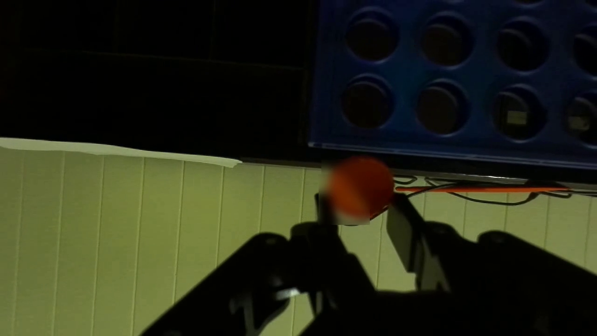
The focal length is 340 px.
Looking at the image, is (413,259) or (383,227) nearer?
(413,259)

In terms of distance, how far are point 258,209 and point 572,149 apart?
595mm

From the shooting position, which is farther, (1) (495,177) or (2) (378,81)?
(1) (495,177)

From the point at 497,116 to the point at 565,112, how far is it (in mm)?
30

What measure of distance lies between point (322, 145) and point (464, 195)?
597 millimetres

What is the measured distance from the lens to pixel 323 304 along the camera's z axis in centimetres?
9.9

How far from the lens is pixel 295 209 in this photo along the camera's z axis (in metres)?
0.702

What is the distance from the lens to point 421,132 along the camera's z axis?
6.37 inches

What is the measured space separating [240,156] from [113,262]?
51.2cm

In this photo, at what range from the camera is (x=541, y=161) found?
0.542 ft

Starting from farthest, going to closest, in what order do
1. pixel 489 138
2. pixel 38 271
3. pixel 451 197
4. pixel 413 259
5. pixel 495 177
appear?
1. pixel 38 271
2. pixel 451 197
3. pixel 495 177
4. pixel 489 138
5. pixel 413 259

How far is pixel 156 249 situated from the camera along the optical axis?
729mm

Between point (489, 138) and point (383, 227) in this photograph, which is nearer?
point (489, 138)

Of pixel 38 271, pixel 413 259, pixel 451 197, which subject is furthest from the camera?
pixel 38 271

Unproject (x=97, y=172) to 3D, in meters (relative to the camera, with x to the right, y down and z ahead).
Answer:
(-0.439, 0.005, 0.743)

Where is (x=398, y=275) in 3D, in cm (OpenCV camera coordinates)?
(19.6, 21.1, 68.4)

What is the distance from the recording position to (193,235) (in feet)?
2.368

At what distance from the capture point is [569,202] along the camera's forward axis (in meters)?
0.672

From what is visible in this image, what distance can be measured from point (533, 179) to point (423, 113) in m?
0.321

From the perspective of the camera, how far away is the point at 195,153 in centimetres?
39.1

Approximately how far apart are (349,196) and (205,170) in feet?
1.985

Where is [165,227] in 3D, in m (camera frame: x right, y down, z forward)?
(-0.285, 0.121, 0.727)

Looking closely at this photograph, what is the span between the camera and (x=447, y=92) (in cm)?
16.7
